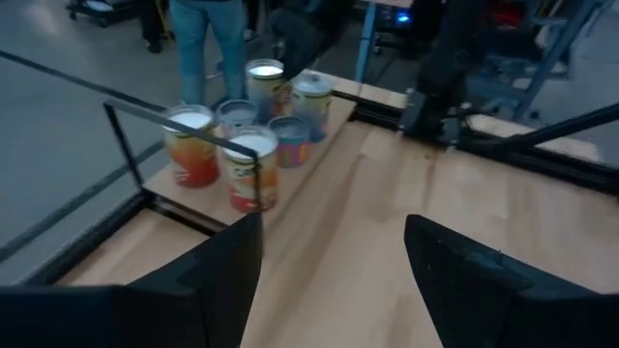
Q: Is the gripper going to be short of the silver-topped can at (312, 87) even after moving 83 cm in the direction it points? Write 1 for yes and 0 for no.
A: 0
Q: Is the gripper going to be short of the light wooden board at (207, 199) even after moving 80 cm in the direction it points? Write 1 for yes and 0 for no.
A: 0
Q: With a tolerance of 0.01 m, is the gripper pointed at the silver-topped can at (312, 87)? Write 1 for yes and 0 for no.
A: 0
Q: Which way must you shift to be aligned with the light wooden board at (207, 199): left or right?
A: Left.
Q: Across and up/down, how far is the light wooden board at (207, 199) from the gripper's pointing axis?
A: Left 15.8 cm, down 12.6 cm.
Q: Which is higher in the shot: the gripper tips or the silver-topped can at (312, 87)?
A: The silver-topped can at (312, 87).
